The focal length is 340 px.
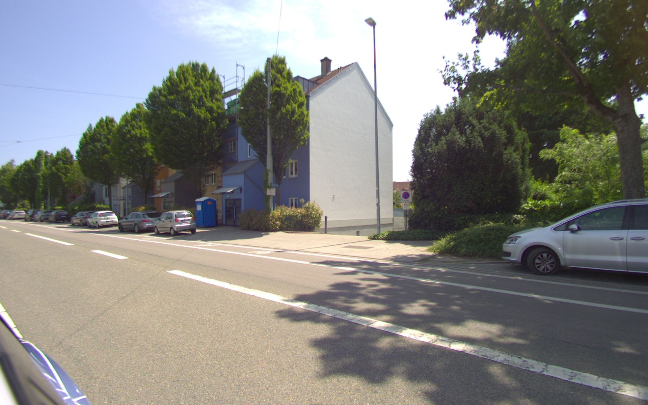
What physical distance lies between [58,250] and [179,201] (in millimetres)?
21023

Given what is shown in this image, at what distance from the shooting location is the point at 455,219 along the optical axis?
50.2ft

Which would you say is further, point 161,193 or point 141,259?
point 161,193

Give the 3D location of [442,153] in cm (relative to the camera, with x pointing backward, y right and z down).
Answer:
(-1430, 524, -197)

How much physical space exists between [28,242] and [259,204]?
13.6m

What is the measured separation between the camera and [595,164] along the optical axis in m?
12.7

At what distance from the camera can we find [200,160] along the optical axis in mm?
27022

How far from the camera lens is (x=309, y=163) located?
23.8 meters

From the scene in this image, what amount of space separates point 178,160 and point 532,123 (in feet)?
89.9

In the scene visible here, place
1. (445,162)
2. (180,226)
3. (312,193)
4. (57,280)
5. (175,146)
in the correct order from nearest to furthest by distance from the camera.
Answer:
1. (57,280)
2. (445,162)
3. (180,226)
4. (312,193)
5. (175,146)

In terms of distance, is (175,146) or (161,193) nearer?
(175,146)

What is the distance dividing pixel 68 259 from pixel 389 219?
2598 centimetres

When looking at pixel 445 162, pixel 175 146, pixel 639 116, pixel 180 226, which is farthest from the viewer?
pixel 175 146

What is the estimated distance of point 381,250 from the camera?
12431 millimetres

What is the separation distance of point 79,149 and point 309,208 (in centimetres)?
3523

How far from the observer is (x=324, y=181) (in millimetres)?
24904

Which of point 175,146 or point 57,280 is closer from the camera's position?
point 57,280

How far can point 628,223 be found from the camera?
22.4 ft

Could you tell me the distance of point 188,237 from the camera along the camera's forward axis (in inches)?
802

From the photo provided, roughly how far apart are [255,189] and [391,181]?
44.7 feet

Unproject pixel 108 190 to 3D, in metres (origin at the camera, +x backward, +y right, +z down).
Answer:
(-50.69, -31.67, -1.64)

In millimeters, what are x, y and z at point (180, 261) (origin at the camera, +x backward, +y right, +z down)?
(-9445, -3899, 1635)

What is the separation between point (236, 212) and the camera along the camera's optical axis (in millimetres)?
27205
